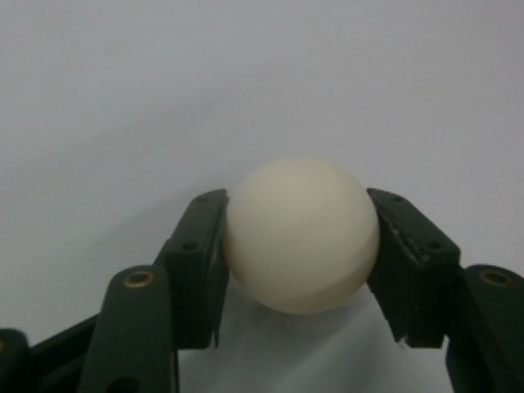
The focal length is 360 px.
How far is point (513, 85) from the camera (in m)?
0.184
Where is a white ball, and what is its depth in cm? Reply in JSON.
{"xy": [302, 238], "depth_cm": 6.7}
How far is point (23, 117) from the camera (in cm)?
13.4
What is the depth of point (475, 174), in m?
0.149
